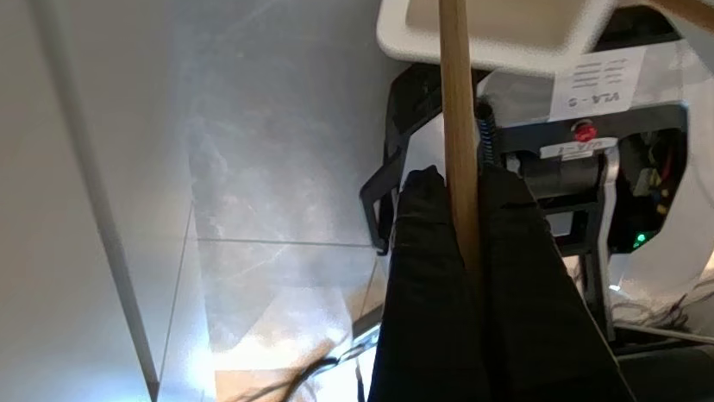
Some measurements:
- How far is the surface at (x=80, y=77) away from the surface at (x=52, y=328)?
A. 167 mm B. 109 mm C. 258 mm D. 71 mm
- A
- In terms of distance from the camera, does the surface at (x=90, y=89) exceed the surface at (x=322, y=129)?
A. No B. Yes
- A
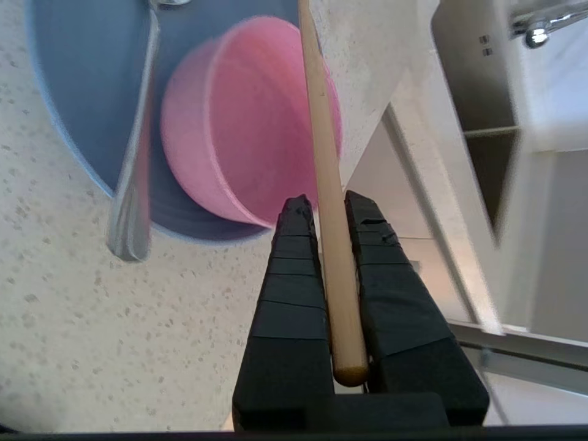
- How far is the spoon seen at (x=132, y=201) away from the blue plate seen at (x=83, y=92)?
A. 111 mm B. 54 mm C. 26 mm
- B
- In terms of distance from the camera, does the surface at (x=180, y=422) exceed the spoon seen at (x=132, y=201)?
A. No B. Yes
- B
